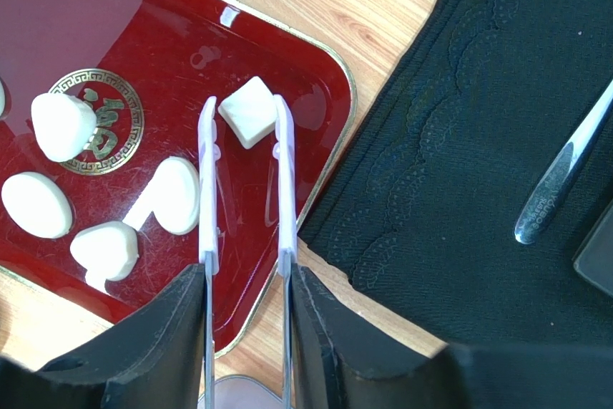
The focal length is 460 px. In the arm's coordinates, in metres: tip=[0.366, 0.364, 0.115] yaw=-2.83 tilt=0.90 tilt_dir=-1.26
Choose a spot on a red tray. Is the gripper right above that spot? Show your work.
Red tray: at (9, 10)
Going straight down, the gripper lands at: (248, 260)
Error right in the picture ≈ -0.124 m
Error up in the picture ≈ 0.131 m
Picture right, in the arm's axes = (cos(yaw), sin(yaw)) = (cos(-2.83), sin(-2.83)) = (-0.952, -0.307)
Picture up, in the arm's axes = (-sin(yaw), cos(yaw)) = (0.307, -0.952)
Move = error right × picture right + error up × picture up = -0.124 × (-0.952, -0.307) + 0.131 × (0.307, -0.952) = (0.158, -0.087) m
New position = tip + move = (0.366, 0.364) + (0.158, -0.087) = (0.524, 0.277) m
Length of the move = √(0.158² + (-0.087)²) = 0.180 m
Lined up (within 0.02 m)? 0.180 ≥ 0.02, so no
